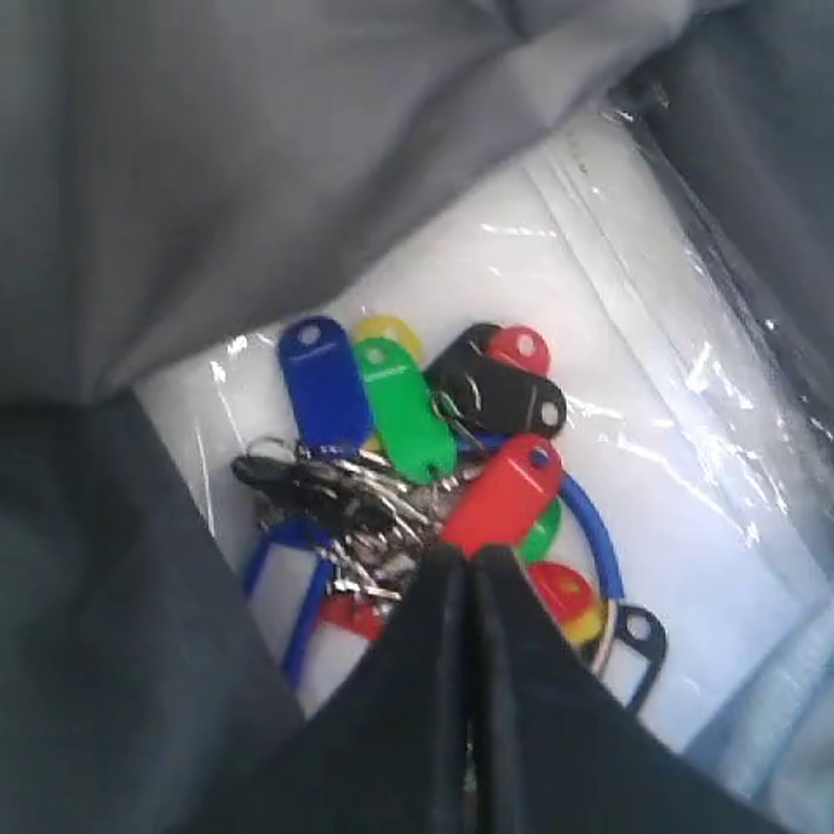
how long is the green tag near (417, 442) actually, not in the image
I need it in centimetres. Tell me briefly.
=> Tip to tip, the green tag near (417, 442) measures about 4.6 cm.
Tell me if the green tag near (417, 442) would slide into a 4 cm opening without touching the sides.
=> Yes
